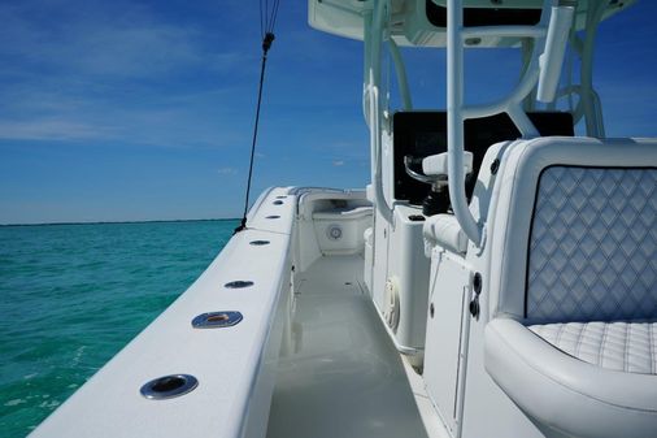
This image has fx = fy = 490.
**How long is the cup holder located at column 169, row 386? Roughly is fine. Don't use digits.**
Twelve centimetres

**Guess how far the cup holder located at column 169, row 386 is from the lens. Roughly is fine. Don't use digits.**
Ninety-eight centimetres

